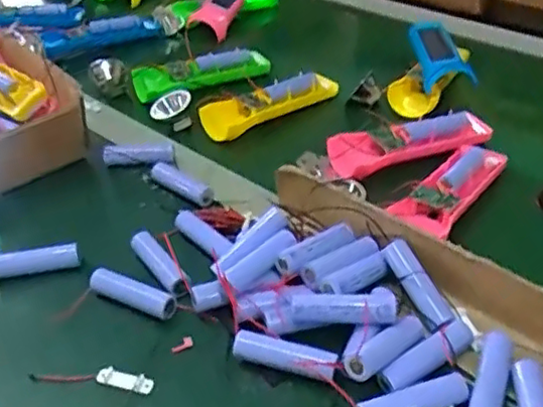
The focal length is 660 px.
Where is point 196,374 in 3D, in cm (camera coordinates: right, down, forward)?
(-4.8, 11.0, 42.7)

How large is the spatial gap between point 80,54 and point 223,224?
46.2 cm

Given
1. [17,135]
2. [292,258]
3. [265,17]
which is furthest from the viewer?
[265,17]

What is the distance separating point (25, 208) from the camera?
0.571 metres

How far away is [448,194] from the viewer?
1.756 feet

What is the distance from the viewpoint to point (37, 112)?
0.628m

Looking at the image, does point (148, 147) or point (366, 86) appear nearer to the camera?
point (148, 147)

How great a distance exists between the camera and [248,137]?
0.710m

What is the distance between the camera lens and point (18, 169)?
0.592 metres

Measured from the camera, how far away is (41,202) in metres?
0.579

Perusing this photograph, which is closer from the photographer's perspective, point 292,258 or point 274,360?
point 274,360

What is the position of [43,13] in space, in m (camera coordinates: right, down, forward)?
(-0.320, -0.267, 0.927)

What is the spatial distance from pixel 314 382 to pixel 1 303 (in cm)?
24.3

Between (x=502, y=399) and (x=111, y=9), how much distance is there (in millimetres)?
849

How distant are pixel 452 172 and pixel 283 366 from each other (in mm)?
244

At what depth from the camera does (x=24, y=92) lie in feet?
2.032

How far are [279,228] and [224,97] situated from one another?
25.4 cm

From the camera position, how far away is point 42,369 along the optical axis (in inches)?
16.87

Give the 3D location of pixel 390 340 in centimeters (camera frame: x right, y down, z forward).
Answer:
(7.3, 8.4, 41.2)

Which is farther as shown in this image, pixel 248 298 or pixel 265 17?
pixel 265 17

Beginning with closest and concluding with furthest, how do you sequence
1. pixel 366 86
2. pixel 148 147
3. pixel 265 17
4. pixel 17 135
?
pixel 17 135, pixel 148 147, pixel 366 86, pixel 265 17

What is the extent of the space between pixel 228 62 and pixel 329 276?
39.4 centimetres

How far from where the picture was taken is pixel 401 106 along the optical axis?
69.8 centimetres
